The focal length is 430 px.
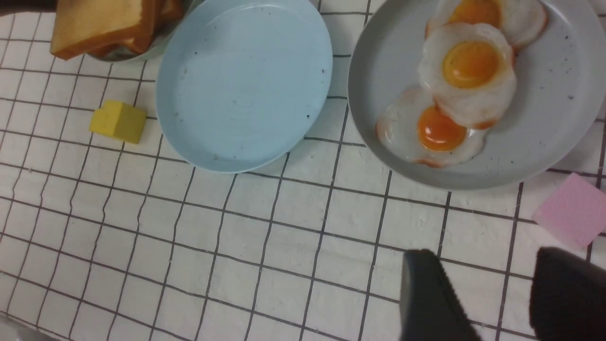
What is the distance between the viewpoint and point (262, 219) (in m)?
0.393

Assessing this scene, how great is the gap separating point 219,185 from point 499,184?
0.817 ft

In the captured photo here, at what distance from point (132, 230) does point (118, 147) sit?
9.9 cm

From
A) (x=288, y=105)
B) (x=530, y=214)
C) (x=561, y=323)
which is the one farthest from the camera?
(x=288, y=105)

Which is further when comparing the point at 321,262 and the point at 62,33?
the point at 62,33

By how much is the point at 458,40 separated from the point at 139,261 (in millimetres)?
361

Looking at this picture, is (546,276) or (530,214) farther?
(530,214)

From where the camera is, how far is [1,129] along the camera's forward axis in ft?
1.869

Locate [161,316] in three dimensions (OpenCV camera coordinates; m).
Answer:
(-0.145, 0.133, 0.414)

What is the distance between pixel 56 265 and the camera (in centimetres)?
48.0

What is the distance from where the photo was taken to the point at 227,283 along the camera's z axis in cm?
39.4

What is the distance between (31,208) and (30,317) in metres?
0.126

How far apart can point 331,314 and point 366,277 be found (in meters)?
0.043

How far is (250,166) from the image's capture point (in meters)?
0.396

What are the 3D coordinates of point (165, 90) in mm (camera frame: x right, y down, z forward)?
(-153, -92, 450)

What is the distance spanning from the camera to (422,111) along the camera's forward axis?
34.9 centimetres

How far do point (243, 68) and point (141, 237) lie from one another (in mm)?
201

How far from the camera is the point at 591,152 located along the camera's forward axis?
305 millimetres

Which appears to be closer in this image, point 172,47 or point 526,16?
point 526,16

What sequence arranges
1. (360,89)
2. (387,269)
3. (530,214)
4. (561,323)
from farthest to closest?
(360,89)
(387,269)
(530,214)
(561,323)

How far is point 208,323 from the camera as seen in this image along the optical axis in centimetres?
39.4

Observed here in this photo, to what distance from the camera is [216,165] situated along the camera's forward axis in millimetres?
413

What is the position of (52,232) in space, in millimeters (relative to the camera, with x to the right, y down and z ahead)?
(-296, 62, 492)
